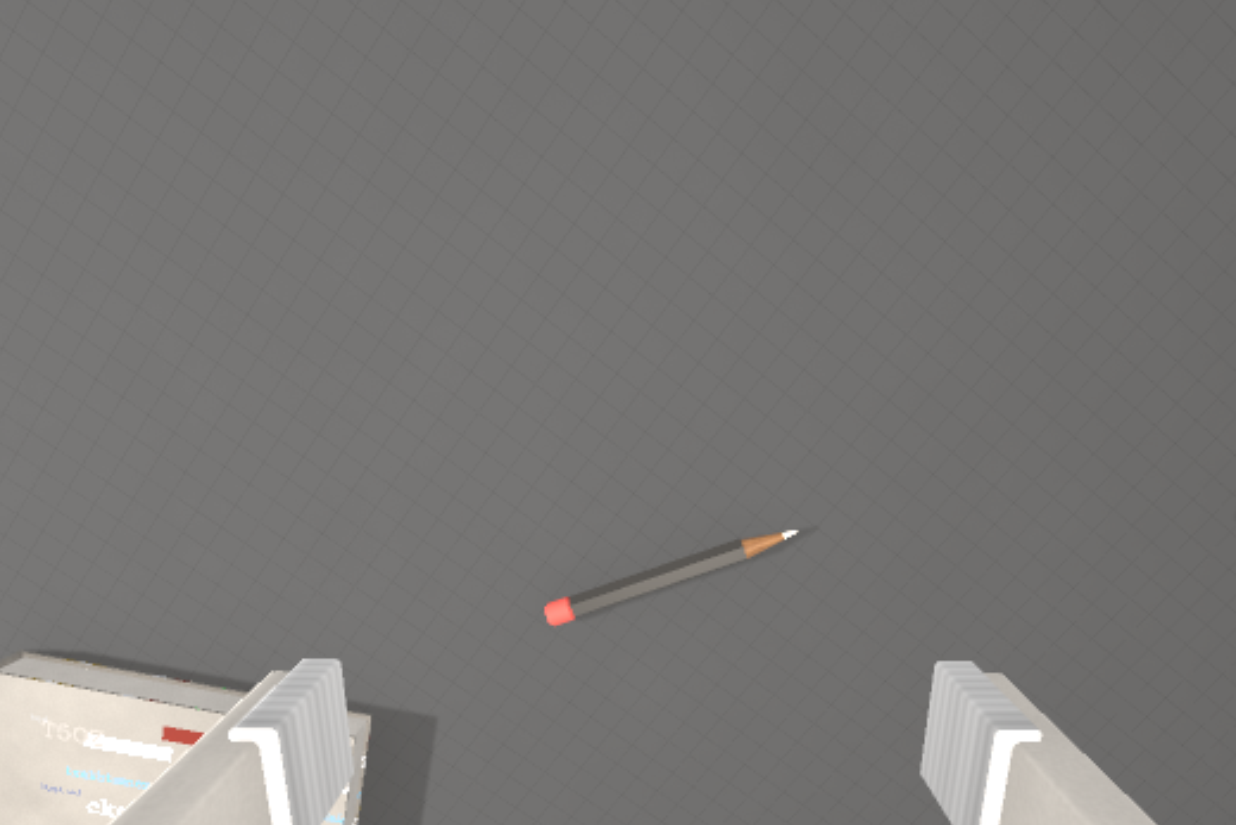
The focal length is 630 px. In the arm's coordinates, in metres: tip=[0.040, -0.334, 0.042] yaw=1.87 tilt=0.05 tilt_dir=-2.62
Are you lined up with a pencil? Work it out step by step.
Pencil: at (659, 578)
Spot straight below the gripper: (644, 514)
Offset right in the image ≈ 0.006 m
Offset up in the image ≈ -0.023 m
Image right, in the arm's axes = (cos(yaw), sin(yaw)) = (cos(1.87), sin(1.87)) = (-0.295, 0.956)
Image up, in the arm's axes = (-sin(yaw), cos(yaw)) = (-0.956, -0.295)
Move = offset right · image right + offset up · image up = 0.006 · (-0.295, 0.956) + (-0.023) · (-0.956, -0.295) = (0.020, 0.013) m
Target = tip + move = (0.040, -0.334) + (0.020, 0.013) = (0.060, -0.321) m
Length of the move = √(0.020² + 0.013²) = 0.024 m
Lined up (within 0.02 m)? 0.024 ≥ 0.02, so no
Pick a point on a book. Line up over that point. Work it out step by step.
Book: at (96, 761)
Spot straight below the gripper: (644, 514)
Offset right in the image ≈ -0.213 m
Offset up in the image ≈ -0.096 m
Image right, in the arm's axes = (cos(yaw), sin(yaw)) = (cos(1.87), sin(1.87)) = (-0.295, 0.956)
Image up, in the arm's axes = (-sin(yaw), cos(yaw)) = (-0.956, -0.295)
Move = offset right · image right + offset up · image up = -0.213 · (-0.295, 0.956) + (-0.096) · (-0.956, -0.295) = (0.155, -0.175) m
Target = tip + move = (0.040, -0.334) + (0.155, -0.175) = (0.195, -0.509) m
Length of the move = √(0.155² + (-0.175)²) = 0.234 m
Lined up before moving (within 0.02 m)? 0.234 ≥ 0.02, so no
